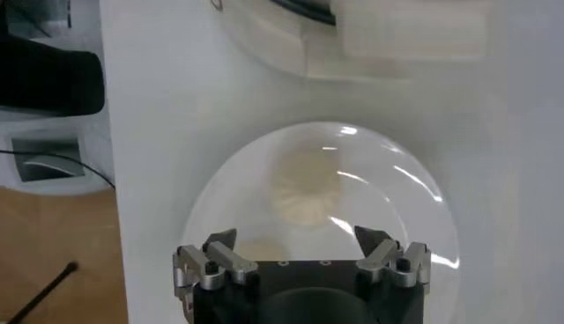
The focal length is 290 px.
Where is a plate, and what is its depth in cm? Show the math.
Pixel: (322, 178)
Opposite edges: (220, 169), (457, 244)
Size in the image = √((457 − 220)² + (244 − 169)²) = 249 px
Actual size ≈ 27.9 cm
Distance from the camera = focal length × actual size / size in the image = 290 × 27.9 / 249 = 32.5 cm
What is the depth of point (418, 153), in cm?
34.9
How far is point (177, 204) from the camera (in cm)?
32.5
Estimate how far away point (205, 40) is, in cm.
32.8
